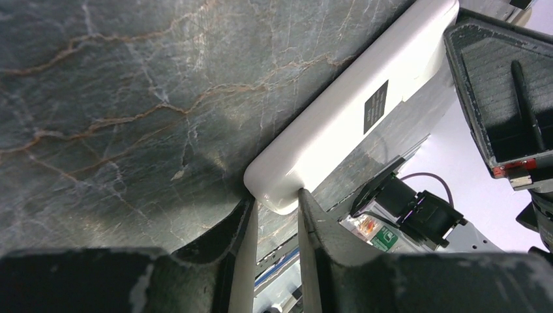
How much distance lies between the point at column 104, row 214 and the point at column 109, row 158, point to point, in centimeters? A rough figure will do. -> 2
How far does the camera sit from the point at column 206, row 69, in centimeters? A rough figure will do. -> 7
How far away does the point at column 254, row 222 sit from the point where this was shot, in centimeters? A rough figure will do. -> 11
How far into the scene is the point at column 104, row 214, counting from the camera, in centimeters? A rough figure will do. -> 8
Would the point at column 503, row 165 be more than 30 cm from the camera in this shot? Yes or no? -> no
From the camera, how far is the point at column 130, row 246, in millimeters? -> 104
